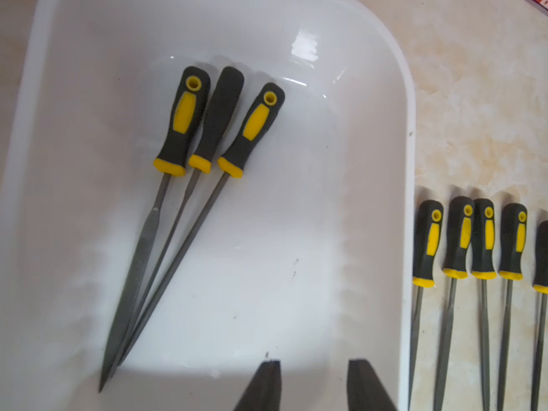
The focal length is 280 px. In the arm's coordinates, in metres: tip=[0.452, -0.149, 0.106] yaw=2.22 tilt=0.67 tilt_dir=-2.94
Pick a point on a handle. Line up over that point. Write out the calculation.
Handle: pixel (195, 83)
Spot straight below the gripper: (266, 317)
Offset right in the image ≈ -0.047 m
Offset up in the image ≈ 0.133 m
Image right, in the arm's axes = (cos(yaw), sin(yaw)) = (cos(2.22), sin(2.22)) = (-0.605, 0.797)
Image up, in the arm's axes = (-sin(yaw), cos(yaw)) = (-0.797, -0.605)
Move = offset right · image right + offset up · image up = -0.047 · (-0.605, 0.797) + 0.133 · (-0.797, -0.605) = (-0.078, -0.118) m
New position = tip + move = (0.452, -0.149) + (-0.078, -0.118) = (0.374, -0.267) m
Distance to move = √((-0.078)² + (-0.118)²) = 0.141 m
Lined up already (within 0.02 m)? 0.141 ≥ 0.02, so no
